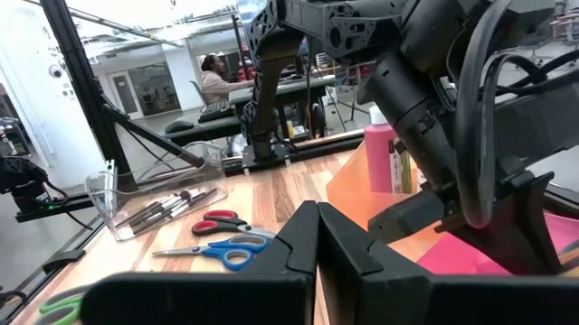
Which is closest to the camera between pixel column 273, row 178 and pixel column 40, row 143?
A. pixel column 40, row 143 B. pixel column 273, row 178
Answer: B
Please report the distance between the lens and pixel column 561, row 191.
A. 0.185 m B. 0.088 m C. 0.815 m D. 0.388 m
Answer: D
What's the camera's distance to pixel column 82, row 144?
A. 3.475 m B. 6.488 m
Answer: A
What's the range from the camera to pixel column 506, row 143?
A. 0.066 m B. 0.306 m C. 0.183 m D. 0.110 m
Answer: C
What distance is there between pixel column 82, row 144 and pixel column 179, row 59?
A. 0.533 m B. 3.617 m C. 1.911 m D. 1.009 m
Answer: C
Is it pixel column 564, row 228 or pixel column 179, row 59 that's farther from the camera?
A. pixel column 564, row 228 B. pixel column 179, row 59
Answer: B
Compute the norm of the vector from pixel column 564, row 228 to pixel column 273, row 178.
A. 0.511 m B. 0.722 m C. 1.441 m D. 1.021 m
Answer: A
